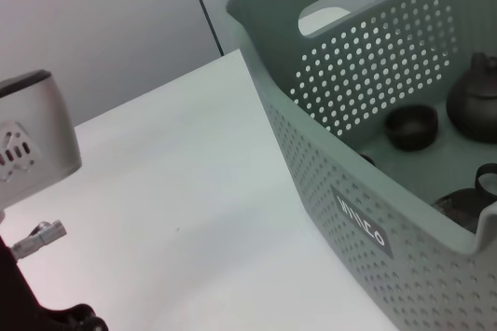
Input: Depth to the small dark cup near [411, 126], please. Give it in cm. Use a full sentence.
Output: Seen from the camera, the small dark cup near [411, 126] lies at a depth of 50.5 cm.
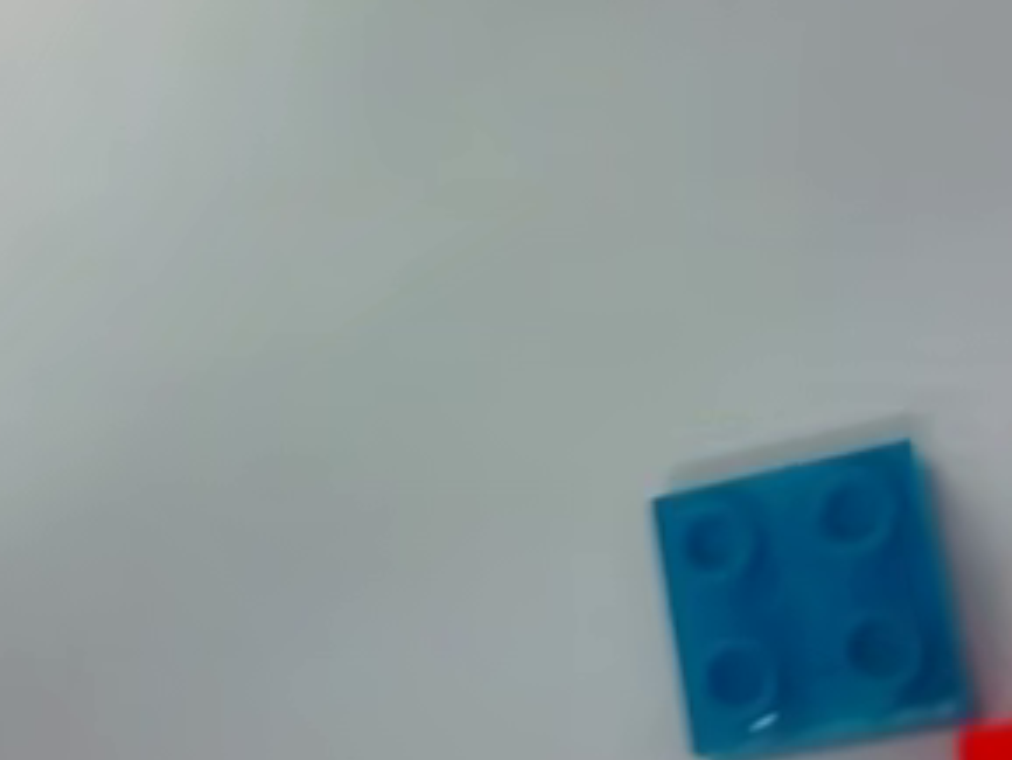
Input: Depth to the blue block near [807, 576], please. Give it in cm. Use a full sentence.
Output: Seen from the camera, the blue block near [807, 576] lies at a depth of 24.4 cm.
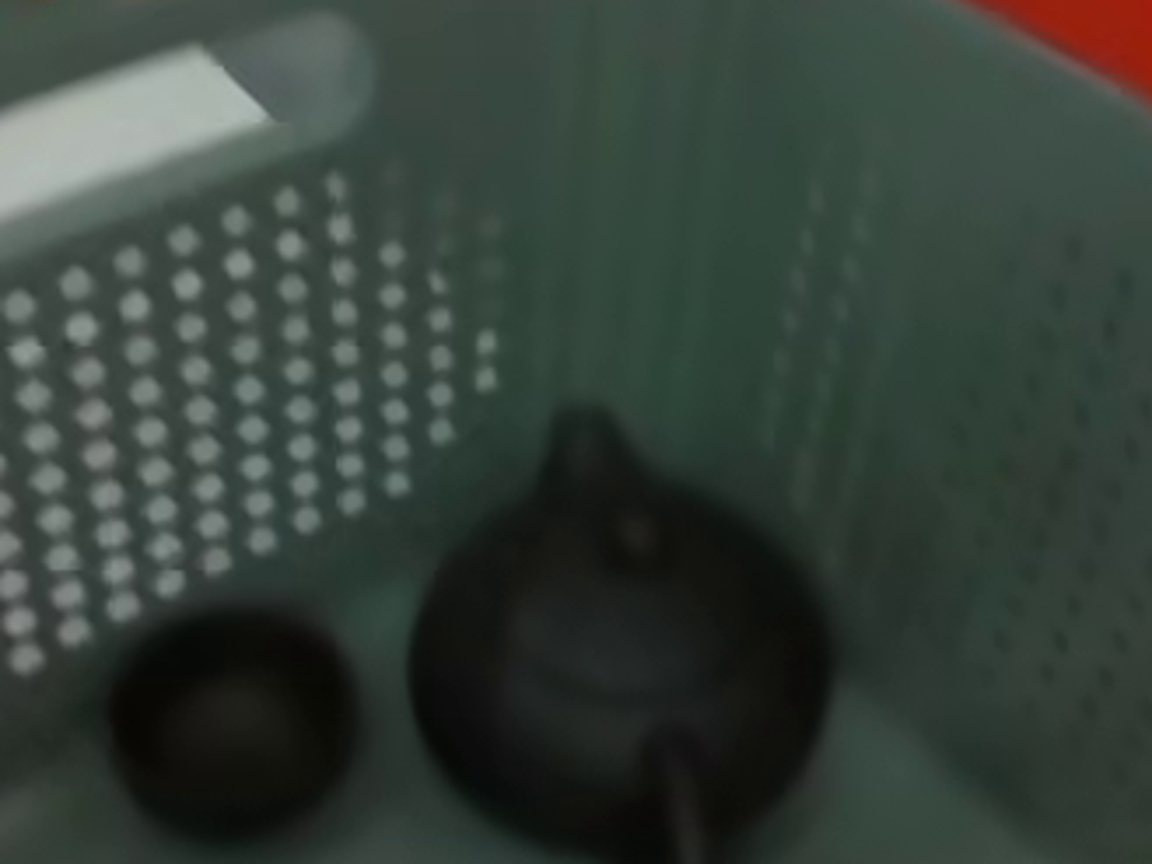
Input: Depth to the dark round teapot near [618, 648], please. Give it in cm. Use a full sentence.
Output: Seen from the camera, the dark round teapot near [618, 648] lies at a depth of 38.6 cm.
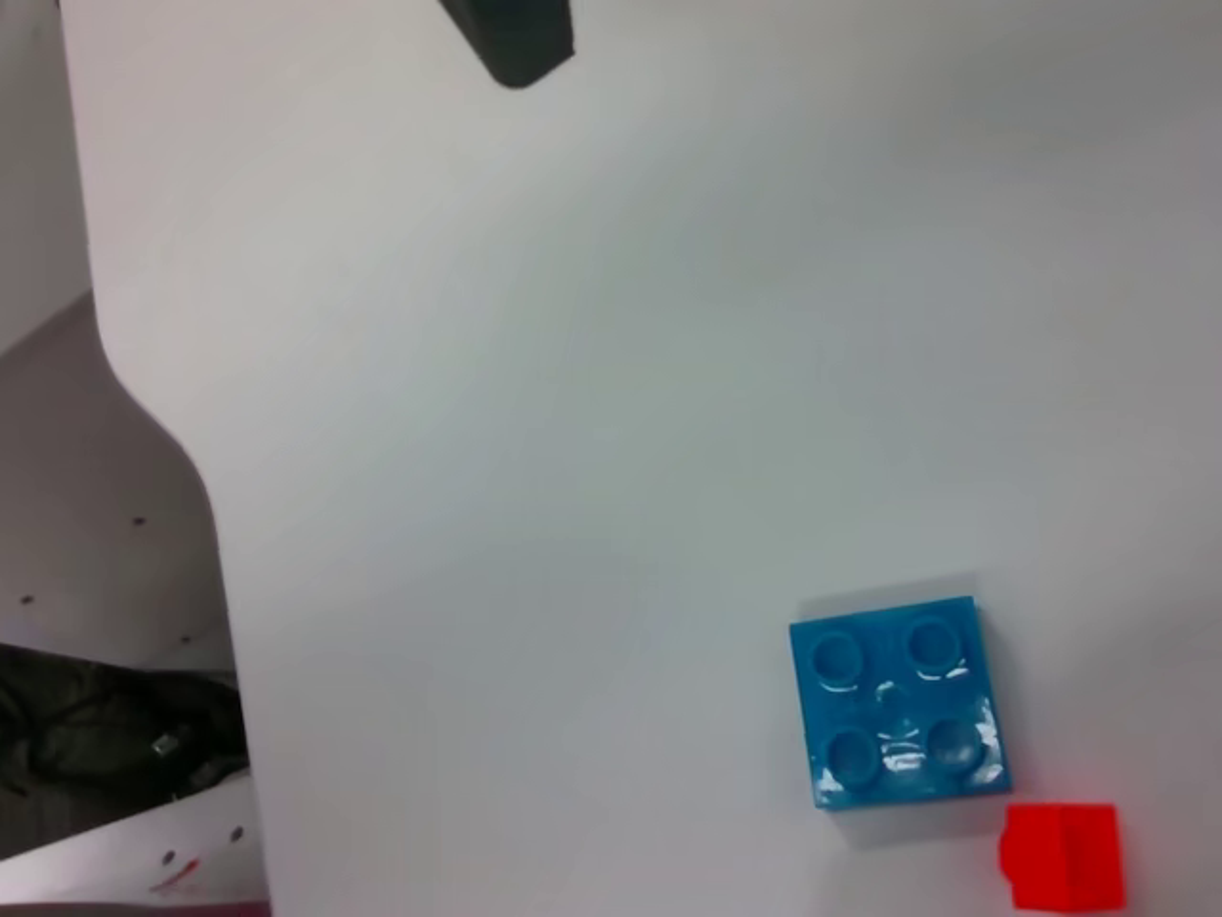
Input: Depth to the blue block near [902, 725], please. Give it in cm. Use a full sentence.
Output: Seen from the camera, the blue block near [902, 725] lies at a depth of 18.9 cm.
